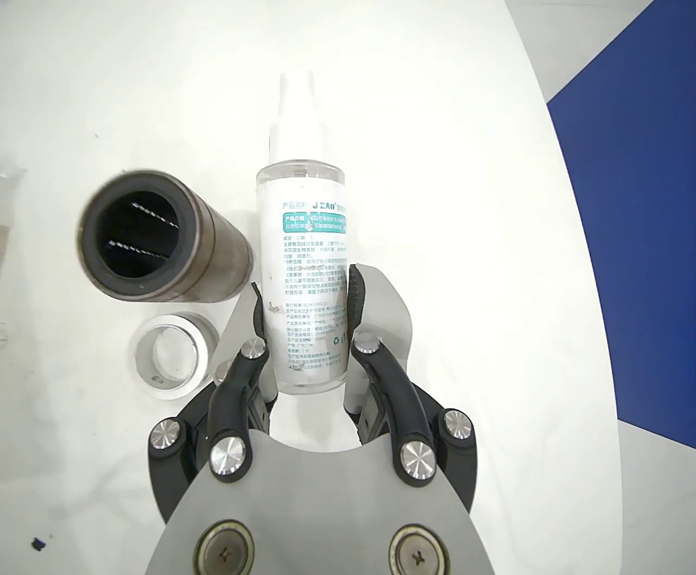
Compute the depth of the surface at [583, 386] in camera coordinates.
15.8 cm from the camera.
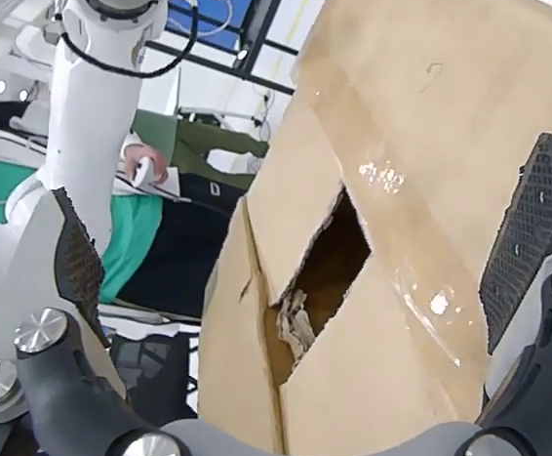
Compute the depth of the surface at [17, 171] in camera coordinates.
105.4 cm from the camera.
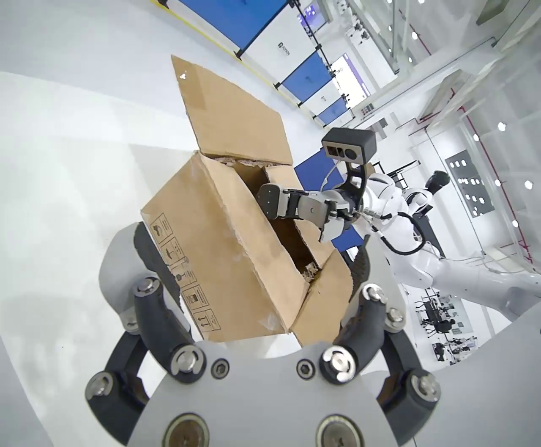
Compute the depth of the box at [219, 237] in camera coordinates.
25.1 cm from the camera.
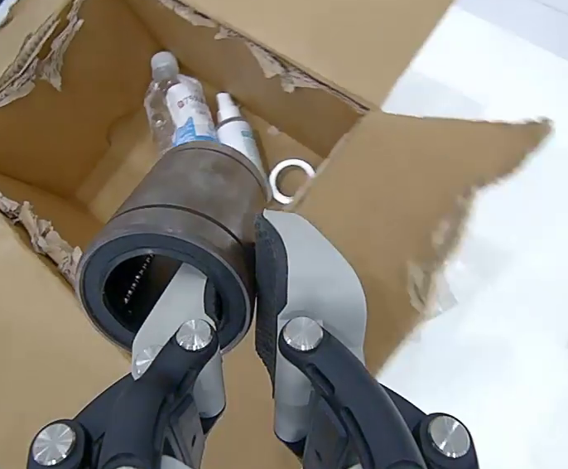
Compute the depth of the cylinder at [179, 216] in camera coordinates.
10.6 cm from the camera.
